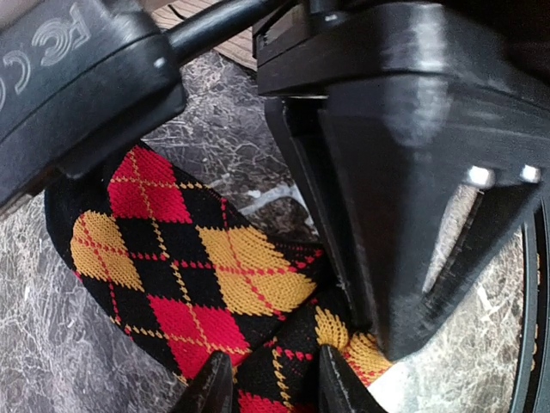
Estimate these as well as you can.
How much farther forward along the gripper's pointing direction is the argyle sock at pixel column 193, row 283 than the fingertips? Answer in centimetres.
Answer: ~2.4 centimetres
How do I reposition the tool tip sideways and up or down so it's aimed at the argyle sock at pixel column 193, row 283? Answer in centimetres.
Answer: Left: 3.1 centimetres; up: 1.6 centimetres
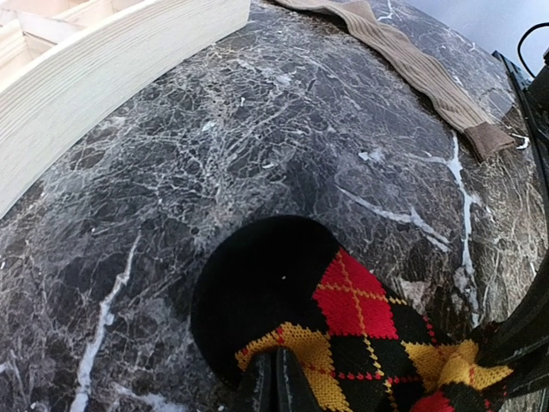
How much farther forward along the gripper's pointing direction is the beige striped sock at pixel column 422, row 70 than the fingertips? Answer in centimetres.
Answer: ~20.6 centimetres
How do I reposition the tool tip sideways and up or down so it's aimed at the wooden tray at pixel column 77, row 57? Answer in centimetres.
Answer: Left: 8.9 centimetres; up: 10.7 centimetres
